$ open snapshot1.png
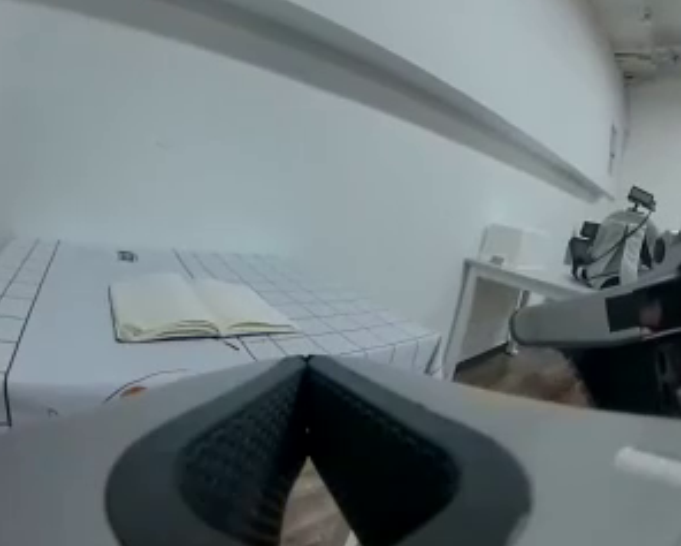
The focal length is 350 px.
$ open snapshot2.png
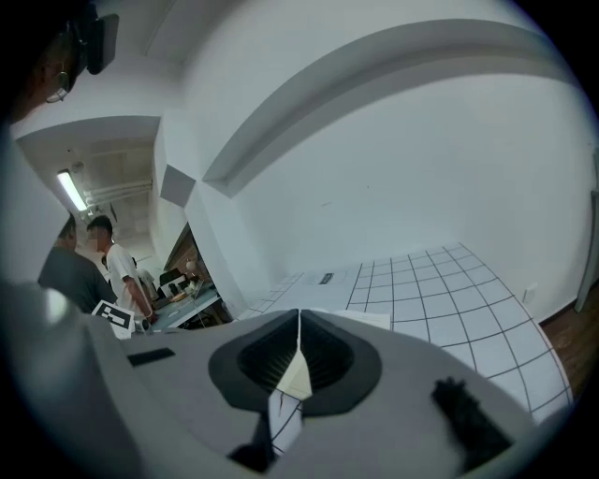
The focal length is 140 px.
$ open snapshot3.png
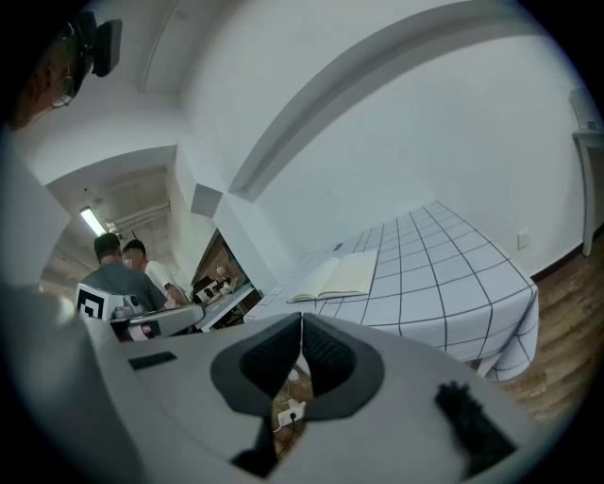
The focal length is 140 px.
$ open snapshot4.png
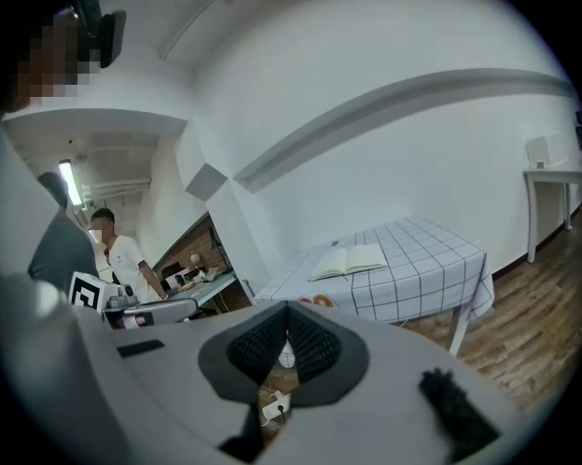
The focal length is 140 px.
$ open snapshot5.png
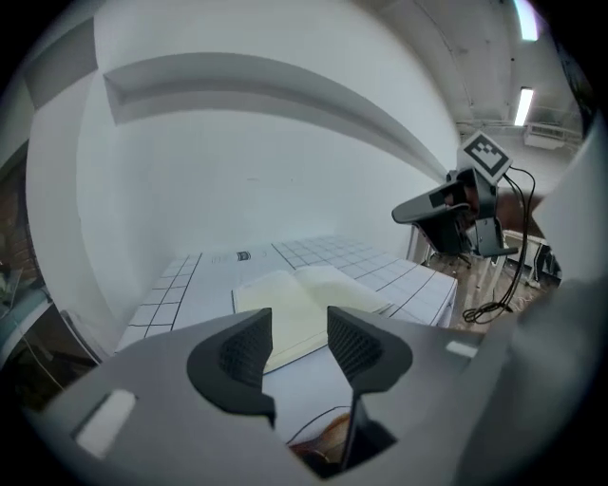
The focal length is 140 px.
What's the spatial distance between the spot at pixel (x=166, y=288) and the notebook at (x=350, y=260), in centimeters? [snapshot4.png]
Roughly 214.5 centimetres in a straight line.

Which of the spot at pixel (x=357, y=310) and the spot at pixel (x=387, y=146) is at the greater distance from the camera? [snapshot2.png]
The spot at pixel (x=387, y=146), it's more distant.

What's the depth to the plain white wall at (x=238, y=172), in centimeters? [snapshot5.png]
About 49.9 centimetres from the camera.

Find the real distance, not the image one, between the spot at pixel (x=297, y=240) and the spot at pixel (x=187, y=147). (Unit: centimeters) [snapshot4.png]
About 119.3 centimetres apart.

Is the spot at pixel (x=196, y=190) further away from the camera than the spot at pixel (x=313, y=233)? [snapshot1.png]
no

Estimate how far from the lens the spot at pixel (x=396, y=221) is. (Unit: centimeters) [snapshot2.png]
About 45.3 centimetres.

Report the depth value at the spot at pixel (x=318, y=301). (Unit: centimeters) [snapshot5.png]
Around 26.3 centimetres.

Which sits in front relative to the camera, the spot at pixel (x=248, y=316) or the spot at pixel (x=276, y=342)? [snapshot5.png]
The nearer one is the spot at pixel (x=248, y=316).

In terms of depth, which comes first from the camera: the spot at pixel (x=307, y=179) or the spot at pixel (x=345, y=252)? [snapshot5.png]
The spot at pixel (x=345, y=252) sits closer.

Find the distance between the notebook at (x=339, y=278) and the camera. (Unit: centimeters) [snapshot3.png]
It's roughly 40.1 centimetres from the lens.

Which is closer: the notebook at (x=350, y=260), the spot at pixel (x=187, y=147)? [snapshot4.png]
The notebook at (x=350, y=260) is nearer.

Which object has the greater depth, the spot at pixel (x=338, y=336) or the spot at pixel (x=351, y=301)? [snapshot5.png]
That would be the spot at pixel (x=351, y=301).

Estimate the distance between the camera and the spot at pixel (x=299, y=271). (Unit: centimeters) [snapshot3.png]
It's 74.3 centimetres away.

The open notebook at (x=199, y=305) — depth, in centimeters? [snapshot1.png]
Estimated at 54.7 centimetres.

